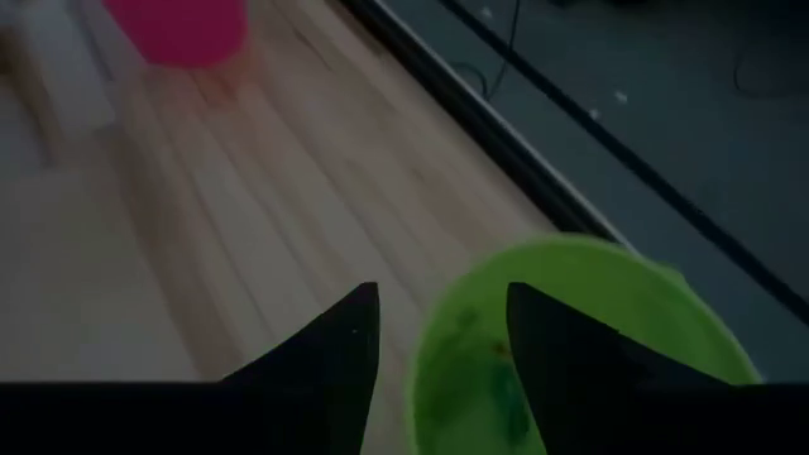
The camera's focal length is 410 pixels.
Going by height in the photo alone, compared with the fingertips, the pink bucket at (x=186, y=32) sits higher.
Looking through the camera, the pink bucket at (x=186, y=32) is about 14.1 in away.
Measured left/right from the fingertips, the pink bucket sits 8.1 in to the left.
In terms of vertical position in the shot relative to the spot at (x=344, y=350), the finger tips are further up.
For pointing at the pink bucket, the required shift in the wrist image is up.
